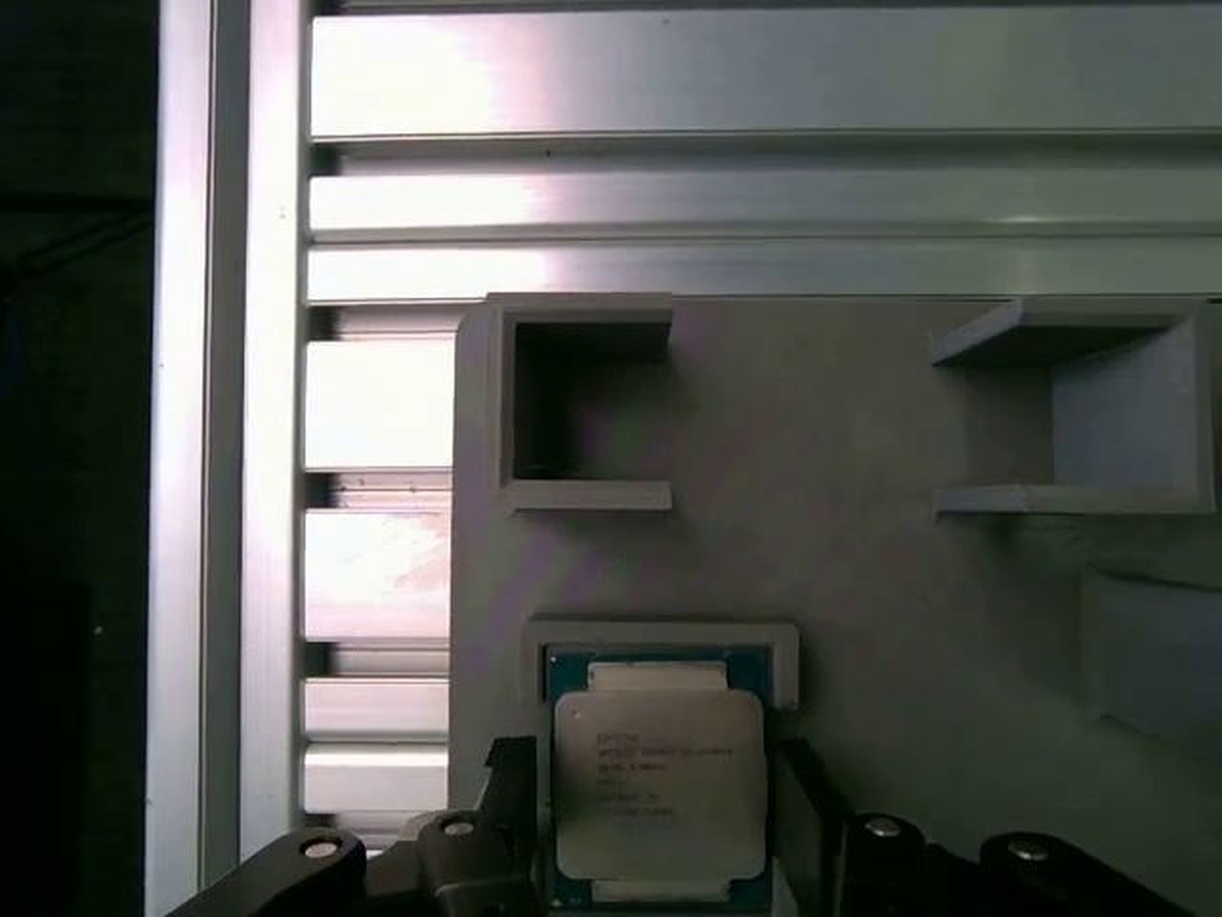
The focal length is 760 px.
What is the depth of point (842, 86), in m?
0.180
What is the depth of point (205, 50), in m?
0.183
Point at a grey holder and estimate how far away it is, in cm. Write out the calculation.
Location: (1127, 362)
Edge pixels: (1072, 298), (1075, 512)
Apparent size = √((1075 - 1072)² + (512 - 298)²) = 214 px
Real size ≈ 3.8 cm
Depth = focal length · real size / apparent size = 760 · 3.8 / 214 = 13.5 cm
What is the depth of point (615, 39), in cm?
18.2
